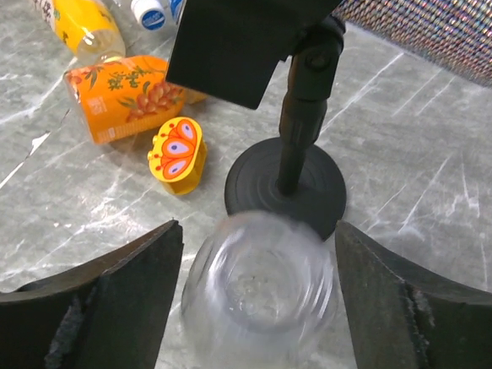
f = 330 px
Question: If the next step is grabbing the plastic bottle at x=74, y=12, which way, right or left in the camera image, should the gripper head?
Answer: left

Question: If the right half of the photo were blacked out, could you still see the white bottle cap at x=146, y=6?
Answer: yes

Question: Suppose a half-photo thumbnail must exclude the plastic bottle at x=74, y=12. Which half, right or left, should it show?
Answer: right

